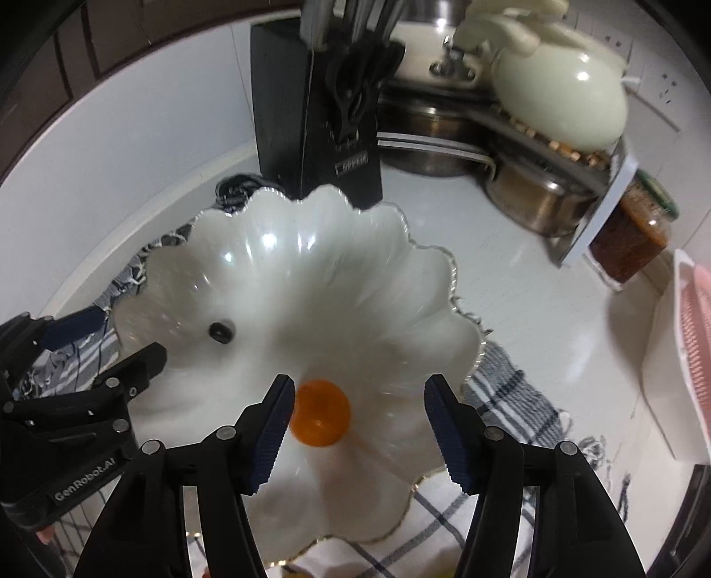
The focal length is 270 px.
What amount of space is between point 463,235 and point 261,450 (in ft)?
0.960

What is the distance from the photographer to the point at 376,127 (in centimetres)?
24.2

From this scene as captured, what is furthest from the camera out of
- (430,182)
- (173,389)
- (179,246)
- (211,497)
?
(430,182)

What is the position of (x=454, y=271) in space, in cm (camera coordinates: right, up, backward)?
(6.5, 2.4, -17.9)

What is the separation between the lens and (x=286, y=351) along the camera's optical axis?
0.219m

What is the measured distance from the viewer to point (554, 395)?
19.6cm

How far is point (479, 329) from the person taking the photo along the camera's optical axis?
154 mm

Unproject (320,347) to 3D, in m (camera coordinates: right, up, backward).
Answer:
(-0.032, -0.034, -0.220)

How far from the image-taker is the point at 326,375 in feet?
0.681

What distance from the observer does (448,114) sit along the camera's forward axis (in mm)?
255

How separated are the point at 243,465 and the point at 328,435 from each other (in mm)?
100

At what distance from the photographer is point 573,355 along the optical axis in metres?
0.213

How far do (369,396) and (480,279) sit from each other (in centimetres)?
16.3

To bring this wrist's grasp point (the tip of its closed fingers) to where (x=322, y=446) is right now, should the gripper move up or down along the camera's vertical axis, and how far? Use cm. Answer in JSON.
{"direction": "down", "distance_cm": 5.4}

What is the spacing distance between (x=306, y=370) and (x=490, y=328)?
0.166 m

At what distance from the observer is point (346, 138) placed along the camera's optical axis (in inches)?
8.99

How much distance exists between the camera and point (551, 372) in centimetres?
20.7

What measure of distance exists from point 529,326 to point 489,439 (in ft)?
0.679

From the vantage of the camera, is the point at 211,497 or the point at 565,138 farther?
the point at 565,138

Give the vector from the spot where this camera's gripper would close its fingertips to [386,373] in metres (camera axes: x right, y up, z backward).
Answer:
(0.019, -0.015, -0.074)

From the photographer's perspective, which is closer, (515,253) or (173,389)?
(173,389)

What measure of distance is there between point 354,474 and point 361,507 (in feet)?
0.103

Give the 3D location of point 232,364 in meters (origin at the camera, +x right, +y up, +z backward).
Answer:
(-0.109, -0.050, -0.213)

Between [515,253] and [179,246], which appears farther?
[515,253]

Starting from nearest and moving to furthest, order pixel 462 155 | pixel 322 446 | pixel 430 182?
1. pixel 322 446
2. pixel 462 155
3. pixel 430 182

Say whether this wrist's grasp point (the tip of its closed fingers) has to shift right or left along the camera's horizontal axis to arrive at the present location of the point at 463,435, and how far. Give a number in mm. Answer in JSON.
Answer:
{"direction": "right", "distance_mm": 31}

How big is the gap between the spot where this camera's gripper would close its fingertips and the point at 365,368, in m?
0.081
